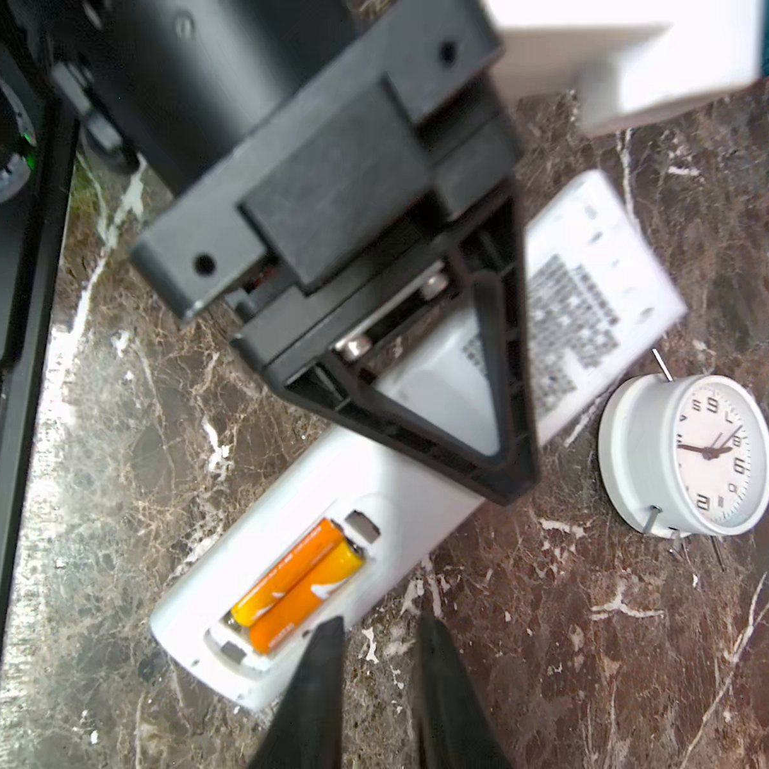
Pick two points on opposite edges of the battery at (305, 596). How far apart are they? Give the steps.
Real size ≈ 4.2 cm
Endpoints: (253, 646), (354, 551)
Apparent size = √((354 - 253)² + (646 - 551)²) = 139 px
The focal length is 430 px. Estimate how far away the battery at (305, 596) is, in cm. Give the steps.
Depth = focal length · real size / apparent size = 430 · 4.2 / 139 = 13.0 cm
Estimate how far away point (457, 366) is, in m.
0.119
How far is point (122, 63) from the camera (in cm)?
8.0
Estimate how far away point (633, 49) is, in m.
0.099
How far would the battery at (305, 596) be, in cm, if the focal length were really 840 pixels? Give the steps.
Depth = focal length · real size / apparent size = 840 · 4.2 / 139 = 25.4 cm
